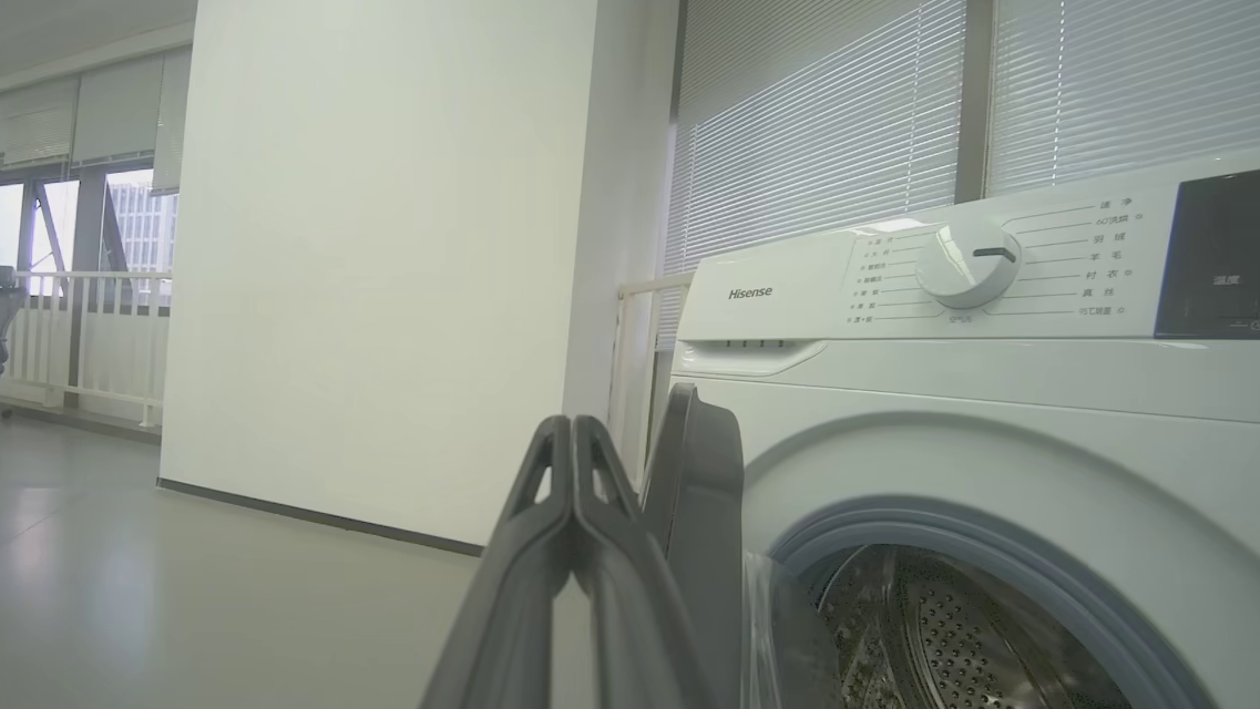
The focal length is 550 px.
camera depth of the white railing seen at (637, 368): 7 ft
